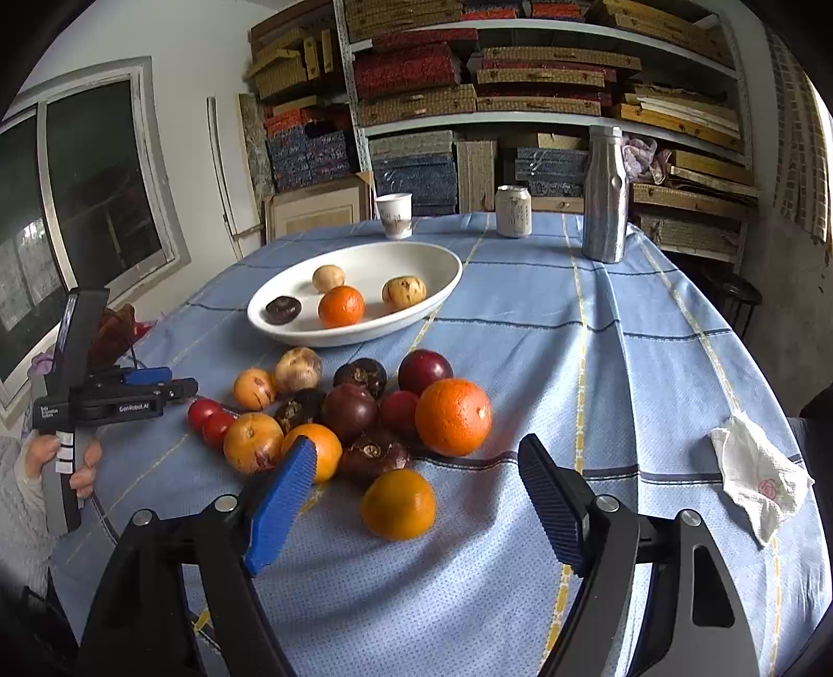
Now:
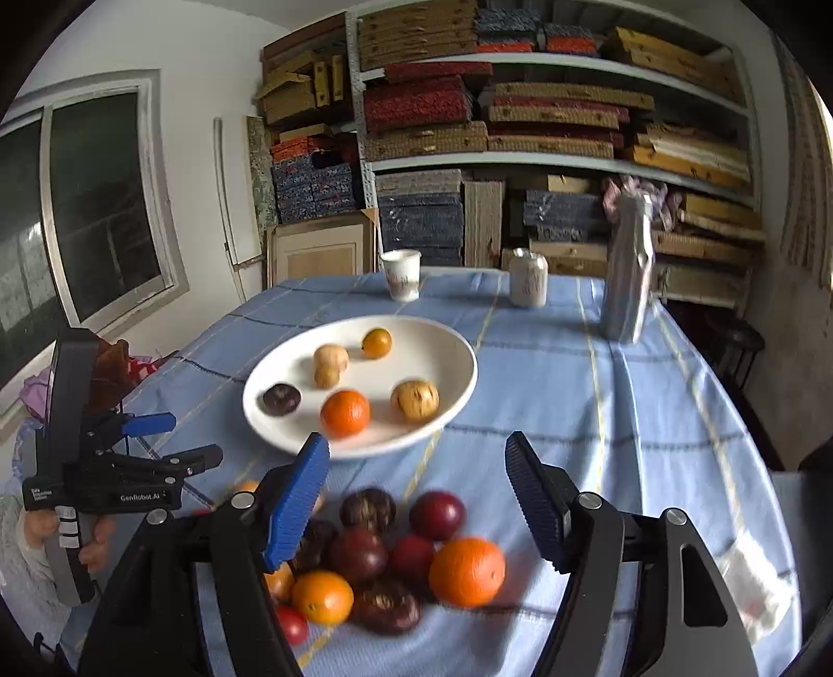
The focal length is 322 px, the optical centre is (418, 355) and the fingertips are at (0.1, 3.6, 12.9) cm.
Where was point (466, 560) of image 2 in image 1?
[449, 392]
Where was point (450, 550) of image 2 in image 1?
[434, 387]
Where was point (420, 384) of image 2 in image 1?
[408, 277]
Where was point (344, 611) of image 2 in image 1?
[332, 464]
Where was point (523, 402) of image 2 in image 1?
[508, 301]
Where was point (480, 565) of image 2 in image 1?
[464, 399]
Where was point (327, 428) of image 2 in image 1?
[323, 320]
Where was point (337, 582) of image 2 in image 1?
[326, 436]
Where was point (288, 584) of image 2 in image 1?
[278, 441]
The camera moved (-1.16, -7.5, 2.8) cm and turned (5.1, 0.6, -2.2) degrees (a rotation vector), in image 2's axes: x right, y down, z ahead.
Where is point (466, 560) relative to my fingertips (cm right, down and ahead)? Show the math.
Same point in image 1: (449, 392)
Lens distortion: too large to triangulate
Depth by eye ≈ 14.9 cm
Right of the camera ≈ 2.6 cm
Down from the camera ≈ 11.3 cm
Offset = (right, down, depth) - fingertips = (2.6, 11.3, 14.9) - (0.1, 3.6, 12.9) = (2.5, 7.7, 2.0) cm
Between the fingers? no
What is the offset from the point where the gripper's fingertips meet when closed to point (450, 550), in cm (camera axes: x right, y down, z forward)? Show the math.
Same point in image 1: (434, 387)
Lens distortion: too large to triangulate
Depth by eye ≈ 15.7 cm
Right of the camera ≈ 1.8 cm
Down from the camera ≈ 11.1 cm
Offset = (right, down, depth) - fingertips = (1.8, 11.1, 15.7) - (0.1, 3.6, 12.9) = (1.7, 7.5, 2.8) cm
Between the fingers? no
